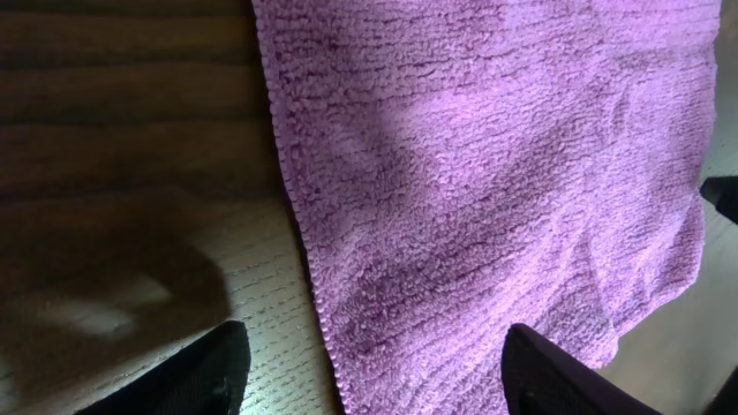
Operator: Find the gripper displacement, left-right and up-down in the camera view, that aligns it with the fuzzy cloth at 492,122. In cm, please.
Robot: 4.7 cm to the right and 3.9 cm up.
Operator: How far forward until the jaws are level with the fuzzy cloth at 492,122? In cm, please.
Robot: 7.0 cm.
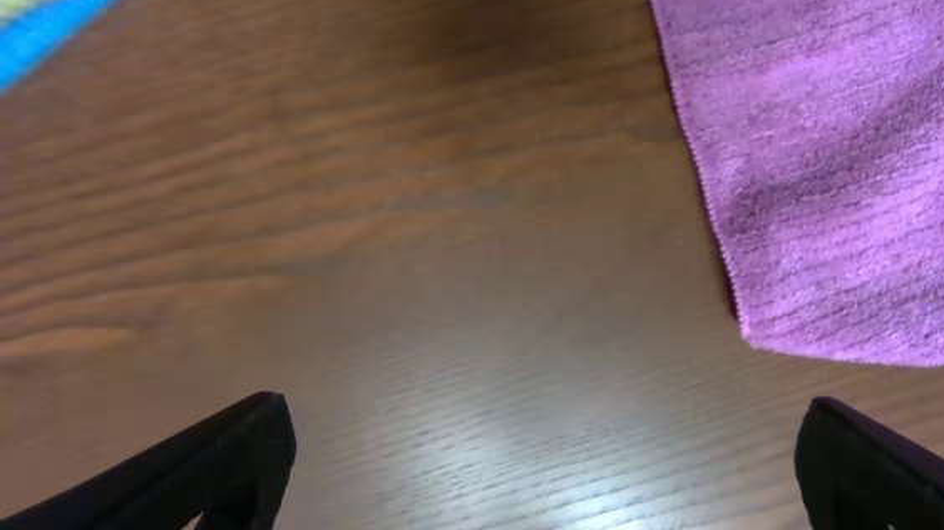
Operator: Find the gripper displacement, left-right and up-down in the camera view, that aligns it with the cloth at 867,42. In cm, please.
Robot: 15.0 cm to the right and 4.1 cm up.
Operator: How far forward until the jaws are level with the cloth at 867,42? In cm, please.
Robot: 18.8 cm.
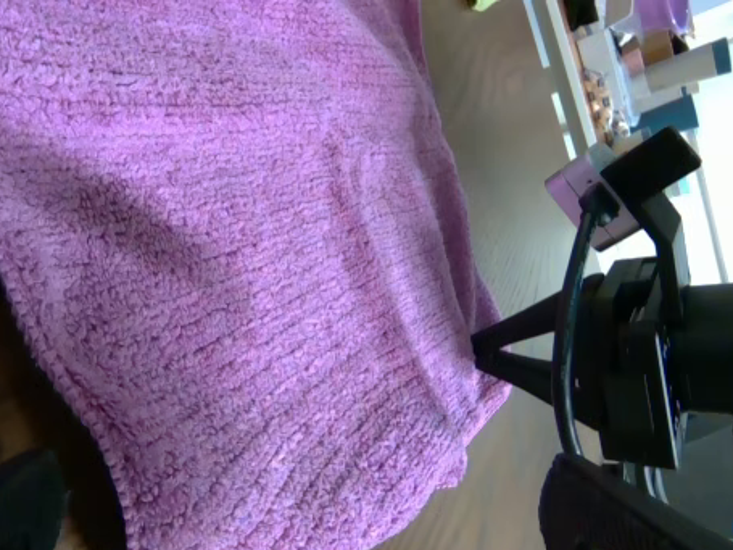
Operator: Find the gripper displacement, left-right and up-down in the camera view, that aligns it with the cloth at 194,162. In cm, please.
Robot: 3.0 cm to the left and 3.8 cm up.
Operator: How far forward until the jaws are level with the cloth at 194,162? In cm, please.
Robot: 8.8 cm.
